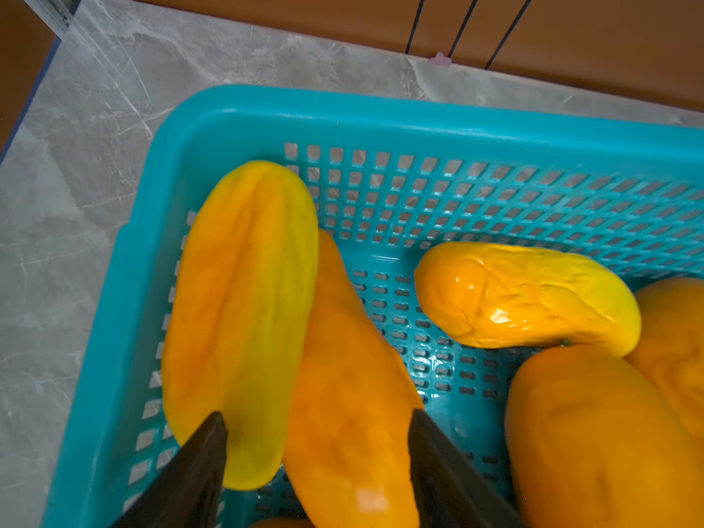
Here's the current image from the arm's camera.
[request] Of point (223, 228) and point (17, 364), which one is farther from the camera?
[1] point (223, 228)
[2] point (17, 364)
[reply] [2]
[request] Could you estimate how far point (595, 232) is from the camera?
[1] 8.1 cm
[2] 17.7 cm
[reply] [2]
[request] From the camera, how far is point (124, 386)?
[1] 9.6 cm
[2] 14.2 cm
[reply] [1]
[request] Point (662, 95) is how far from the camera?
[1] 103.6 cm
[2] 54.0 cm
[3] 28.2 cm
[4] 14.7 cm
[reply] [3]
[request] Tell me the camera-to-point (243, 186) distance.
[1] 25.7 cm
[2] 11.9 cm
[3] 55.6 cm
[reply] [2]
